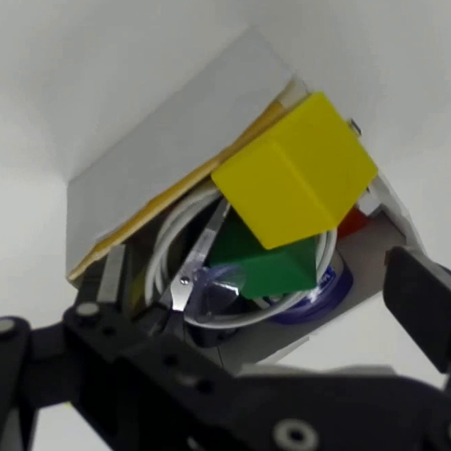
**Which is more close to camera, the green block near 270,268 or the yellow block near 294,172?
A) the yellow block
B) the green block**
A

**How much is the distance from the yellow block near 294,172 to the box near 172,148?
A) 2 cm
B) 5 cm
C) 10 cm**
C

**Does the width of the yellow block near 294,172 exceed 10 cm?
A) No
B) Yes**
A

